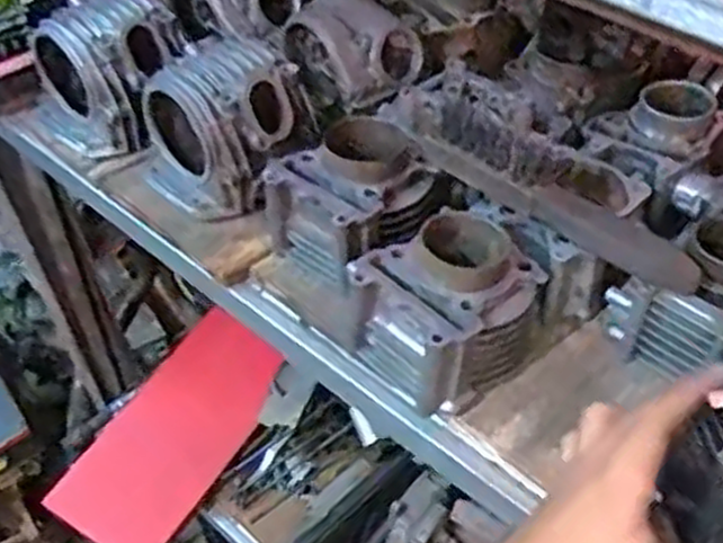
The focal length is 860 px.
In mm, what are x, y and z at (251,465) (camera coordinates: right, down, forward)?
(-146, 266, 1178)

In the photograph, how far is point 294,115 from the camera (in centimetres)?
73.1

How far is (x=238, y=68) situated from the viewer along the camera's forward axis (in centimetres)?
72.6

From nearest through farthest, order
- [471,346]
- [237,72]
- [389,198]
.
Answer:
[471,346] < [389,198] < [237,72]

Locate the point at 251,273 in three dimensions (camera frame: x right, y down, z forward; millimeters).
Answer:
(-85, 2, 695)

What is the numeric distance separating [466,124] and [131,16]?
1.048 feet

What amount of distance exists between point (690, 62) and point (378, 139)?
12.29 inches

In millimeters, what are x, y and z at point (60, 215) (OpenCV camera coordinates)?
(-350, -64, 1055)

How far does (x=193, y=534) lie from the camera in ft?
5.322

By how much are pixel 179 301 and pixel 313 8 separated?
751 mm

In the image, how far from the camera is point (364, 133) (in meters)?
0.692

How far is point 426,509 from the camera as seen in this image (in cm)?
91.3

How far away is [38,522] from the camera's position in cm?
154.2

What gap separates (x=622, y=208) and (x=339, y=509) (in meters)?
0.616

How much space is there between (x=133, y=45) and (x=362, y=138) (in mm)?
226

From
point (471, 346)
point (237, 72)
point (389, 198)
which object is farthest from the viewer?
point (237, 72)

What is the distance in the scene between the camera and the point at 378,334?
0.603 m

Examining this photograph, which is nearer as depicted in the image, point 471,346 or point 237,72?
point 471,346

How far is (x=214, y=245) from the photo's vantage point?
0.726m

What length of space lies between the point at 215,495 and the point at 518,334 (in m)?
0.694

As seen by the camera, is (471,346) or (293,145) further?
(293,145)

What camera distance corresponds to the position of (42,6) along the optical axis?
82.8 centimetres
